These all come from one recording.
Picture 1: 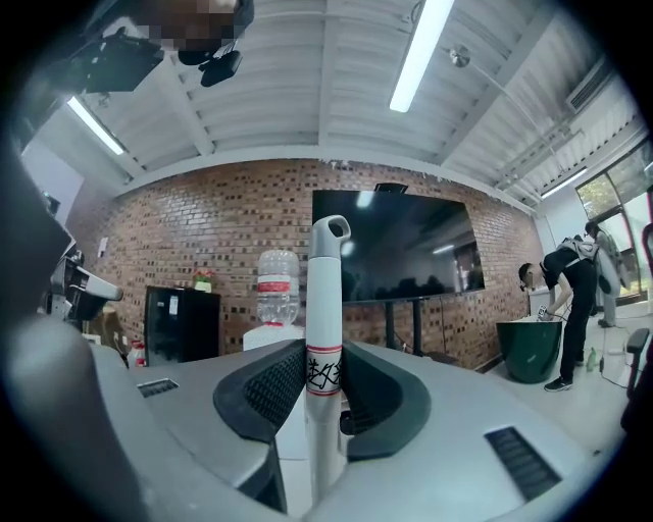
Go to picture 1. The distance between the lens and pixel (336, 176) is 1.507 meters.
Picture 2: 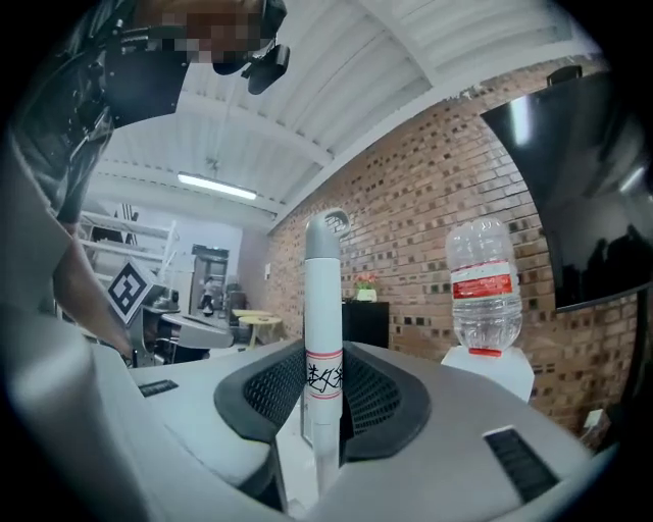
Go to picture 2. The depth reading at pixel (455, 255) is 0.450 meters.
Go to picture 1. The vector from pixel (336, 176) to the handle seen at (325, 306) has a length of 1.691 meters.
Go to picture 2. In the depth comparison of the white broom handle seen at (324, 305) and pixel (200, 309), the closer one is the white broom handle seen at (324, 305).
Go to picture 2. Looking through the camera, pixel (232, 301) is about 3.598 meters away.
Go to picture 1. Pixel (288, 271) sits 0.867 meters from the camera.
